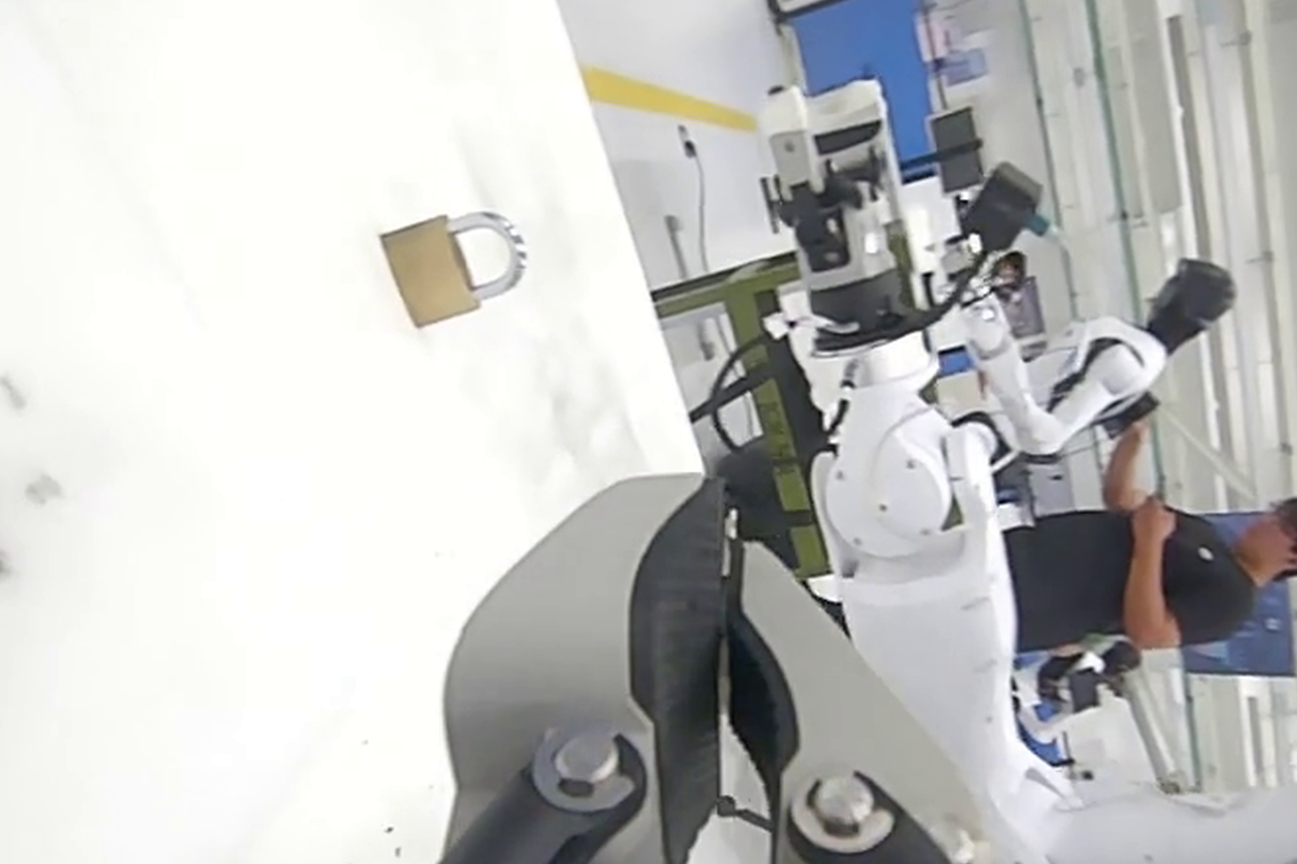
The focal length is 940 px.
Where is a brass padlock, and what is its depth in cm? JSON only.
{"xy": [432, 273], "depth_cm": 42.7}
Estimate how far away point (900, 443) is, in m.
0.559
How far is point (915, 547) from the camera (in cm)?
59.0
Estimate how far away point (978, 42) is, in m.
5.301
